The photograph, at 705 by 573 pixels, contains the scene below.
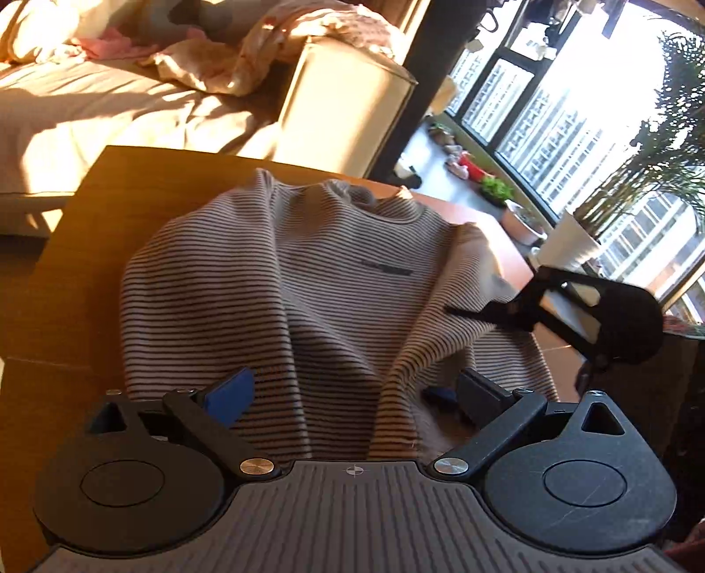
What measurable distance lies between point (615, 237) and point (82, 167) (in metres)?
2.580

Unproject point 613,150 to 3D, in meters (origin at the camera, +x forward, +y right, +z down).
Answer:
(1.618, 1.839, -1.005)

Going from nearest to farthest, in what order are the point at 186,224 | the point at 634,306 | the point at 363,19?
the point at 634,306, the point at 186,224, the point at 363,19

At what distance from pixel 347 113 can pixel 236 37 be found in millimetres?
589

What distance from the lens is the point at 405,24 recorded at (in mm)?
742

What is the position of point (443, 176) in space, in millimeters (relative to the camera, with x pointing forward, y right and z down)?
(2184, 650, -824)

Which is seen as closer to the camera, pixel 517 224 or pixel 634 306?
pixel 634 306

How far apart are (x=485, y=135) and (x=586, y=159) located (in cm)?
115.2

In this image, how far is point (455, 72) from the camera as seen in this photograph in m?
3.065

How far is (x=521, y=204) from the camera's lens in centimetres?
224.2

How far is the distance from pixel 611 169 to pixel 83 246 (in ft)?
8.666

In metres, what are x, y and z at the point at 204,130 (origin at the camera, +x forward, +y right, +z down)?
(0.549, -0.290, -0.320)

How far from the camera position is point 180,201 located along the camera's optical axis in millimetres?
265

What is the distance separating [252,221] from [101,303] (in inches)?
4.90

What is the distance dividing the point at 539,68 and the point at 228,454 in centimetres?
322.2

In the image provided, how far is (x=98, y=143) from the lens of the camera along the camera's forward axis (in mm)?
476

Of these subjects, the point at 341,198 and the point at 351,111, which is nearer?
the point at 341,198

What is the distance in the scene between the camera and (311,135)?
63.3cm

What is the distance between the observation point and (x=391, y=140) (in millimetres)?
1250

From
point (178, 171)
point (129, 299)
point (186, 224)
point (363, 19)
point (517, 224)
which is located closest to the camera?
point (129, 299)

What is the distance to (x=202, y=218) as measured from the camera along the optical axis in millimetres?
207

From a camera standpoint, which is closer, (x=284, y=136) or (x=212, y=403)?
(x=212, y=403)

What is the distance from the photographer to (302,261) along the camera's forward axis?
25.2cm
